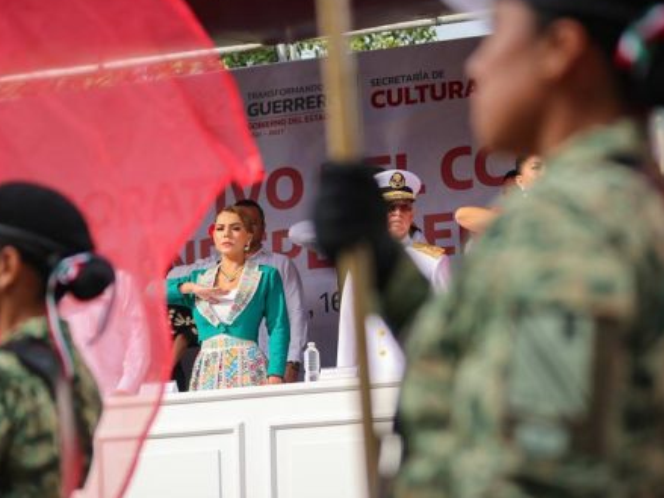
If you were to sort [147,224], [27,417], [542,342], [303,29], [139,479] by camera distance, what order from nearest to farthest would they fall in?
[542,342], [27,417], [147,224], [139,479], [303,29]

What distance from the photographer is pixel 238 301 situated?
1472 cm

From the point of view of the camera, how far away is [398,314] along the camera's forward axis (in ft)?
15.3

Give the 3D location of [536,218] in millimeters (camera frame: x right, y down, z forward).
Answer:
(262, -39, 3609)

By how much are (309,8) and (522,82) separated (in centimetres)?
1420

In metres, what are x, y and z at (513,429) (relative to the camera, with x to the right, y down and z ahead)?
(0.22, 0.22, 3.45)

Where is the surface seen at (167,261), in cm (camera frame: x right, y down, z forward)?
(-45, 3, 768)

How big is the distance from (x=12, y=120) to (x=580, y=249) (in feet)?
14.6

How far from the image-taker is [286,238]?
1882 centimetres

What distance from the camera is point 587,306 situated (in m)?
3.45

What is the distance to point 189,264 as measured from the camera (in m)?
18.6

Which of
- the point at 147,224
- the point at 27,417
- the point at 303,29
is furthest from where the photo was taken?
the point at 303,29

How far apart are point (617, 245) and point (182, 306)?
1187 cm

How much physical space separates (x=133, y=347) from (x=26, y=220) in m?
1.28

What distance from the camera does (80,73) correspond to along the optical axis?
804cm

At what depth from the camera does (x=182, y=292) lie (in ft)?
49.9

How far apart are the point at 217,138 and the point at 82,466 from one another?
173 cm

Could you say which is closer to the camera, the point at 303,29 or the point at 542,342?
the point at 542,342

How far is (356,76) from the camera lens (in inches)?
745

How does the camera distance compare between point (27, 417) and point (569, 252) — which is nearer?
point (569, 252)

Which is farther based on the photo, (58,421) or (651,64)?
(58,421)

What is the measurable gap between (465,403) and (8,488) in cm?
236

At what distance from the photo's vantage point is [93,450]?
257 inches
